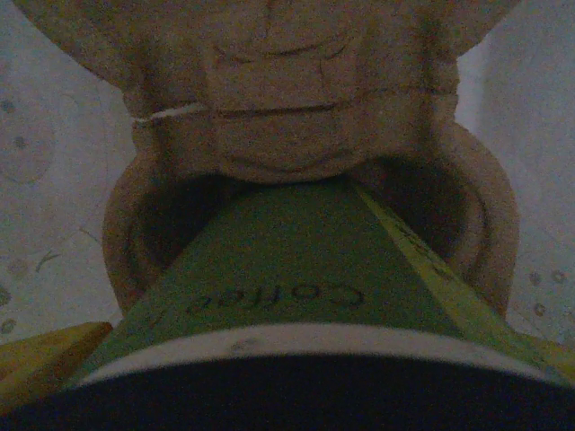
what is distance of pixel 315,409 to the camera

4.1 cm

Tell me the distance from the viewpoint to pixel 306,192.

9.1 cm

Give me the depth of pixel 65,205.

12.7 cm

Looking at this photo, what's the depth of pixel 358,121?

9.0 cm

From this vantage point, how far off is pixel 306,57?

8.5 cm

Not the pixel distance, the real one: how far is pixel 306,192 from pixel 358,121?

2.2 cm

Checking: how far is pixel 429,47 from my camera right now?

8.3 cm

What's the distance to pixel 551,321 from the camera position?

13.6 cm

